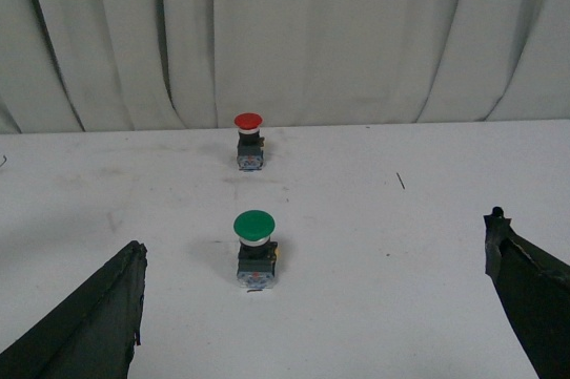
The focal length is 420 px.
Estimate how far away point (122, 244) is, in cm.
48.1
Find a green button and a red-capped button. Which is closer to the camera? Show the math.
Green button: pixel (255, 225), depth ~ 38.7 cm
Red-capped button: pixel (249, 120), depth ~ 57.3 cm
Comparison: 38.7 < 57.3
Closer to the camera: green button
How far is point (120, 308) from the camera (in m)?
0.084
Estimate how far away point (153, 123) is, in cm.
70.4
